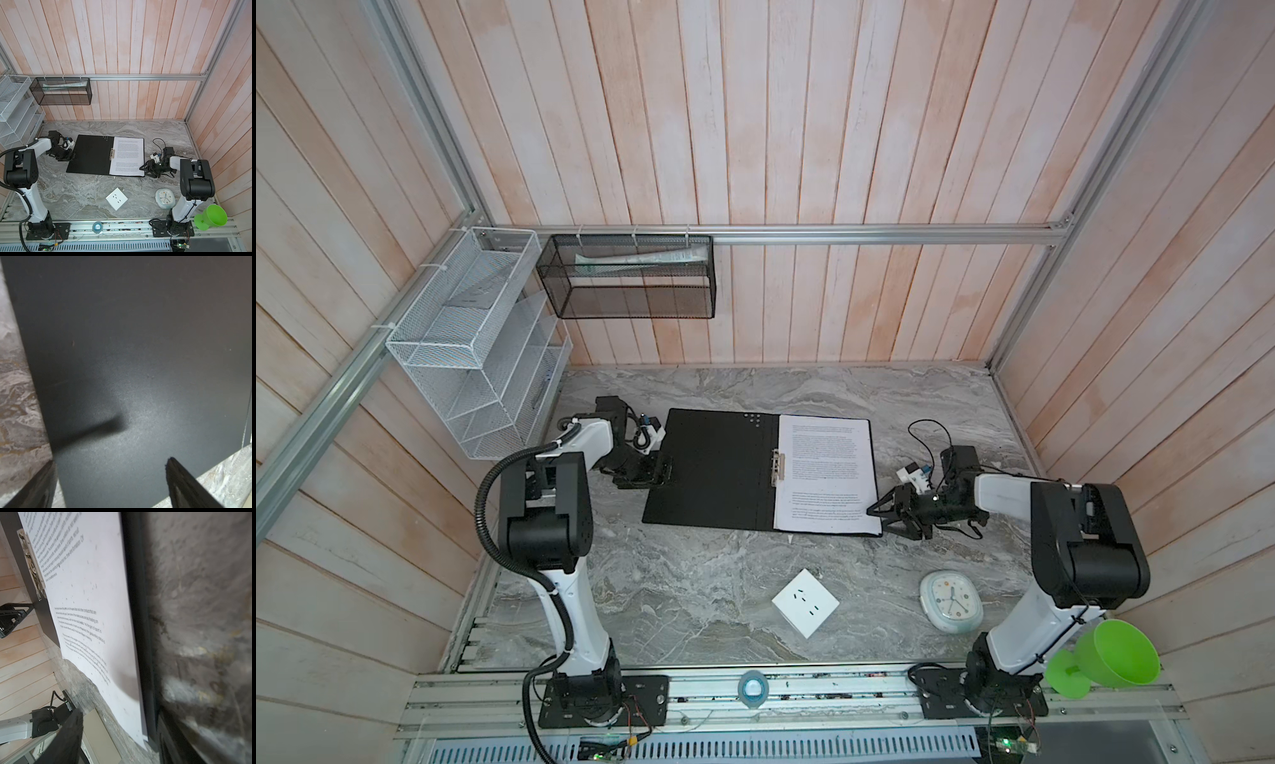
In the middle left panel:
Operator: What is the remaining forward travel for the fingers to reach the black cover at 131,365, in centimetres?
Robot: About 3.7cm.
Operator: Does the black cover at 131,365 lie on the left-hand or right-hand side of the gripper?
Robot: Right.
